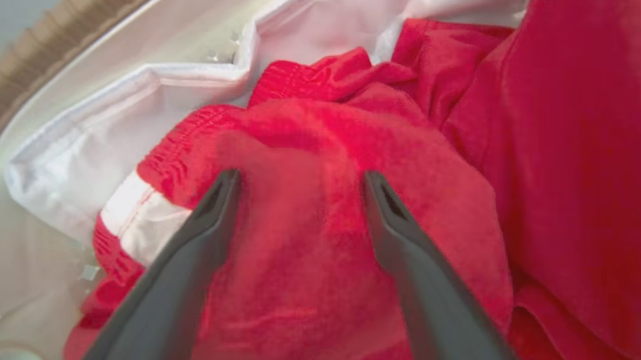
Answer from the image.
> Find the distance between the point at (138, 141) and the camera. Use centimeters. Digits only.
11.4
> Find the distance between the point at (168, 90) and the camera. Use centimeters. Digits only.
11.4
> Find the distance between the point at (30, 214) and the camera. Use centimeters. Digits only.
9.3
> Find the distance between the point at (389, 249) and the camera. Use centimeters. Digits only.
8.7
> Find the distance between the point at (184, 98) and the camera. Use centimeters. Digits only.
12.0
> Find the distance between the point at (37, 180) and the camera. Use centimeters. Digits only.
9.1
